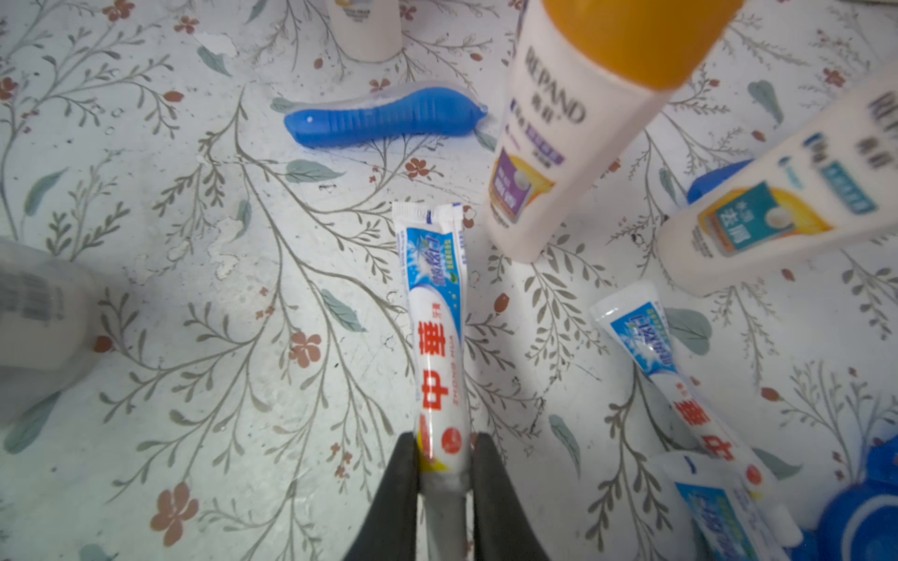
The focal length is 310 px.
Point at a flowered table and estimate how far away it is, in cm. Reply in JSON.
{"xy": [195, 301], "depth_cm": 15.0}
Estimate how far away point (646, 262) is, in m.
0.164
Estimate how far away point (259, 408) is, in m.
0.138
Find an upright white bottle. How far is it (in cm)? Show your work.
Position in the image: (559, 146)
Edges: (517, 36), (635, 137)
Apparent span = √((635 − 517)² + (137 − 36)²) = 155 px
Real span ≈ 3.9 cm
Depth = focal length × real span ÷ apparent span = 310 × 3.9 ÷ 155 = 7.8 cm
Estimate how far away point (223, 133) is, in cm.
17.8
